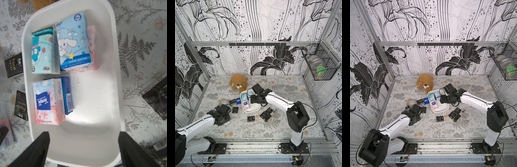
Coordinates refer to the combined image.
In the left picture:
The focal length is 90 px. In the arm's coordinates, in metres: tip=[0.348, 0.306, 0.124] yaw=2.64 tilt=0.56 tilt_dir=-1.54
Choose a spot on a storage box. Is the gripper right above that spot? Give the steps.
Storage box: pixel (95, 93)
Spot straight below the gripper: (99, 110)
Error right in the image ≈ -0.007 m
Error up in the image ≈ 0.032 m
Image right, in the arm's axes = (cos(yaw), sin(yaw)) = (cos(2.64), sin(2.64)) = (-0.877, 0.481)
Image up, in the arm's axes = (-sin(yaw), cos(yaw)) = (-0.481, -0.877)
Move = error right × image right + error up × image up = -0.007 × (-0.877, 0.481) + 0.032 × (-0.481, -0.877) = (-0.009, -0.031) m
Target = tip + move = (0.348, 0.306) + (-0.009, -0.031) = (0.339, 0.275) m
Distance to move = √((-0.009)² + (-0.031)²) = 0.032 m
Lined up (within 0.02 m)? 0.032 ≥ 0.02, so no
